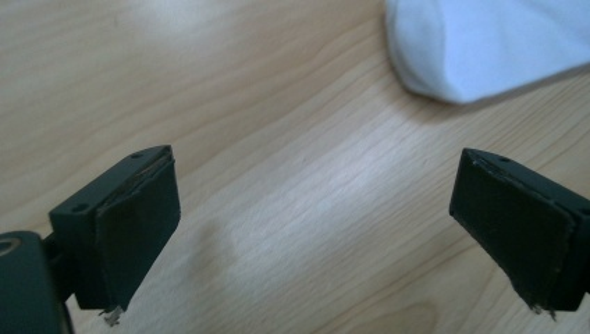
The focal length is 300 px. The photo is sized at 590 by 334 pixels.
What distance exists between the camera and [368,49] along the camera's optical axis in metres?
0.170

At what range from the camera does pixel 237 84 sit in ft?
0.511

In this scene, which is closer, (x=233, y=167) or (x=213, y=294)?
(x=213, y=294)

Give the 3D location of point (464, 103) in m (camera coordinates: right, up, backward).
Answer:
(0.083, 0.031, -0.147)

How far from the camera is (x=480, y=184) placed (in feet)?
0.277

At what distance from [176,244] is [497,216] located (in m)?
0.109

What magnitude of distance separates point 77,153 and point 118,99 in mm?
33

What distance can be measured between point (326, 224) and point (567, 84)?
15.6 centimetres

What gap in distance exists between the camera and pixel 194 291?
0.111m

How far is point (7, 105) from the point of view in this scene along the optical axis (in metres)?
0.145

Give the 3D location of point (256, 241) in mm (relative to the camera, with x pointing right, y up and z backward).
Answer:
(-15, -29, -120)

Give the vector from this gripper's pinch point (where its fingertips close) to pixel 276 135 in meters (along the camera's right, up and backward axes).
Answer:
(-0.014, 0.010, -0.035)

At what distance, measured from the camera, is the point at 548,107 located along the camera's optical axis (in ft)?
0.510

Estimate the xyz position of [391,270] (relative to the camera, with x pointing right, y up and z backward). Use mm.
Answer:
(37, -40, -117)

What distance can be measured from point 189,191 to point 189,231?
18mm

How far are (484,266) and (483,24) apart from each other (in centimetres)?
14.0

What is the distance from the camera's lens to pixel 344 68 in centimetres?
16.3

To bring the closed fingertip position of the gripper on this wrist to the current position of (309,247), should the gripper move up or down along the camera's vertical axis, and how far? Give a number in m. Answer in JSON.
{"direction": "down", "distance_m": 0.036}

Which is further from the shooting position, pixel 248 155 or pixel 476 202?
pixel 248 155

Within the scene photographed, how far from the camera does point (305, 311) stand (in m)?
0.109

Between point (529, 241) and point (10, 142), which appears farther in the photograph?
point (10, 142)

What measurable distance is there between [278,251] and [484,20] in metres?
0.178

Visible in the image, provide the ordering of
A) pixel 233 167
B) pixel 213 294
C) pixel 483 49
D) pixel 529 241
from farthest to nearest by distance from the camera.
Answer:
pixel 483 49 → pixel 233 167 → pixel 213 294 → pixel 529 241

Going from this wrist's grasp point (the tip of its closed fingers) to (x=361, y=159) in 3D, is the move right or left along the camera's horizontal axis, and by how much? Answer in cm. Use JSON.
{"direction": "right", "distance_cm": 2.5}

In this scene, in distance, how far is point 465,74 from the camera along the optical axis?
0.509 feet

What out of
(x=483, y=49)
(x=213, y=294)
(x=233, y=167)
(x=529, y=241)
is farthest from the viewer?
(x=483, y=49)

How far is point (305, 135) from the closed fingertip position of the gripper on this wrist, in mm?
37
